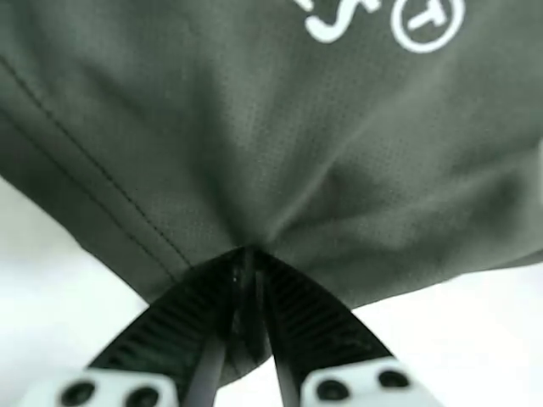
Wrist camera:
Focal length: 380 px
farther of the spot at (441, 207) and the spot at (397, 335): The spot at (397, 335).
lens-to-spot at (473, 136) distance: 113 mm.
the spot at (25, 356) depth estimate: 131 mm.
the spot at (518, 335) camera range: 151 mm.
measured depth of the spot at (41, 34): 91 mm.
est. distance the spot at (442, 321) to the spot at (473, 136): 70 mm.
depth to the spot at (442, 321): 142 mm.
line length the spot at (518, 335) to the spot at (441, 207): 73 mm.
